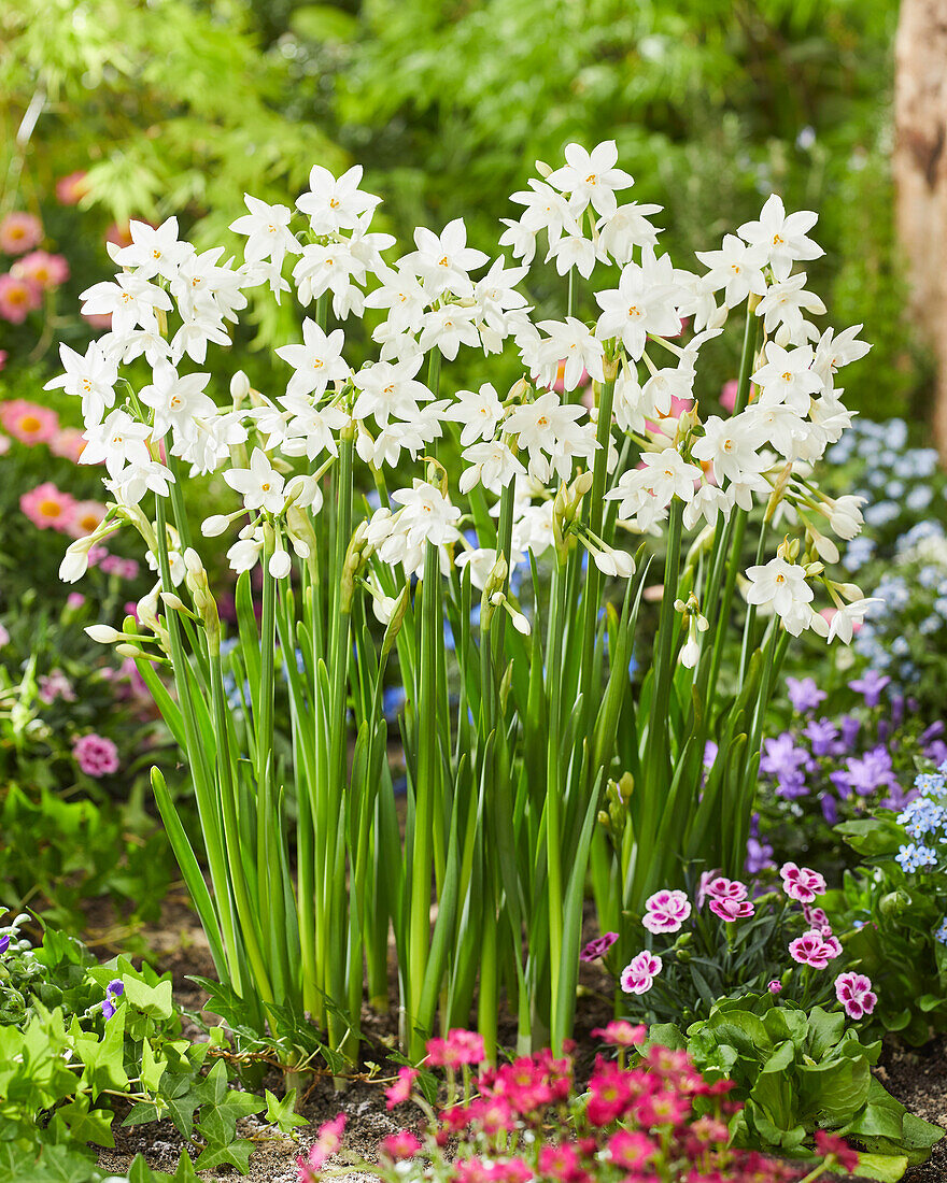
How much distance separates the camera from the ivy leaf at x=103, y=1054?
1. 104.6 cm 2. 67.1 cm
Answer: 2.
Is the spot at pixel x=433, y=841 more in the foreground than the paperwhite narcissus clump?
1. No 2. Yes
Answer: 1.
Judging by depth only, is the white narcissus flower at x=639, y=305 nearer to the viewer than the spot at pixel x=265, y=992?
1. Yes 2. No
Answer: 1.
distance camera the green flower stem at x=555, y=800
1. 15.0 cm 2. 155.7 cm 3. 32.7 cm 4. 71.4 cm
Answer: 4.
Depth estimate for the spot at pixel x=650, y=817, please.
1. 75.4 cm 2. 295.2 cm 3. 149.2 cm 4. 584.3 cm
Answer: 1.
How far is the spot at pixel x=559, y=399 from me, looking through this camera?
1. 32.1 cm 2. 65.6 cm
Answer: 2.
